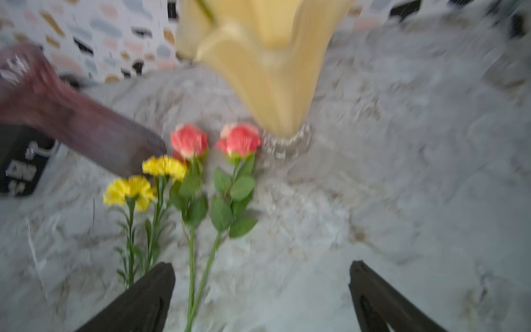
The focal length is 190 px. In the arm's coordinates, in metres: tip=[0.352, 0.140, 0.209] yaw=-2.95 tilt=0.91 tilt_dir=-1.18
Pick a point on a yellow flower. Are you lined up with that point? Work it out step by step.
Yellow flower: at (164, 165)
Where the gripper would land, going straight down: (295, 261)
Gap right in the picture ~ -0.208 m
Gap up in the picture ~ 0.135 m
Picture right, in the arm's axes = (cos(yaw), sin(yaw)) = (cos(-2.95), sin(-2.95)) = (-0.982, -0.190)
Picture up, in the arm's axes = (-sin(yaw), cos(yaw)) = (0.190, -0.982)
Move = gap right * picture right + gap up * picture up = -0.208 * (-0.982, -0.190) + 0.135 * (0.190, -0.982) = (0.230, -0.093) m
Target = tip + move = (0.352, 0.140) + (0.230, -0.093) = (0.582, 0.047) m
Length of the move = sqrt(0.230**2 + (-0.093)**2) = 0.248 m
Lined up (within 0.02 m)? 0.248 >= 0.02, so no
